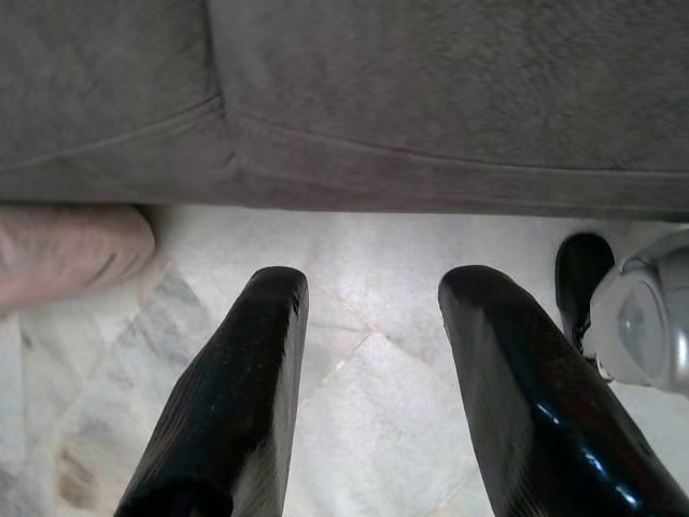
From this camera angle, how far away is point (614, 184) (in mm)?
194

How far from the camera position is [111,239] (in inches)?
21.59

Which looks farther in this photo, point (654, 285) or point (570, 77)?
point (654, 285)

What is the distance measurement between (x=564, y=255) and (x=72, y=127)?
21.17 inches

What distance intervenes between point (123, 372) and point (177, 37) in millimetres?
715

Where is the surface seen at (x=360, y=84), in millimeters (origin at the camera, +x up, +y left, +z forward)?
(70, -4, 178)

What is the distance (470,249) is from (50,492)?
93.1cm

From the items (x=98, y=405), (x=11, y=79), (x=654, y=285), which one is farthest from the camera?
(x=98, y=405)

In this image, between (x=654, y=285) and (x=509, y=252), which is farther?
(x=509, y=252)

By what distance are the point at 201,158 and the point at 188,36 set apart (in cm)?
6.3

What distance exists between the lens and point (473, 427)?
85mm

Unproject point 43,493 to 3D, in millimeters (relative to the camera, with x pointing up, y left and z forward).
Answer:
(-473, 607, 852)

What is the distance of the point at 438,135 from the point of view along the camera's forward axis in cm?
18.6

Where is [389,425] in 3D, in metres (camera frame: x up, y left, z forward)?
(-0.252, -0.059, 0.639)

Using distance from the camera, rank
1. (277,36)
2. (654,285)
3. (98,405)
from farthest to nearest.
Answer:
(98,405) → (654,285) → (277,36)

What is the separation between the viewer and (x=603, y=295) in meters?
0.379

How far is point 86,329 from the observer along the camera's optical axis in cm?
77.6

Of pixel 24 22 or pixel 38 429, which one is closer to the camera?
pixel 24 22

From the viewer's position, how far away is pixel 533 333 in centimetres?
6.8

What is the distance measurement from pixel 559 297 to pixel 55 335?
0.861 m

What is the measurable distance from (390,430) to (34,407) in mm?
698

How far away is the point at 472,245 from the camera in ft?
1.906

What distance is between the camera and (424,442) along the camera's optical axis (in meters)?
0.630
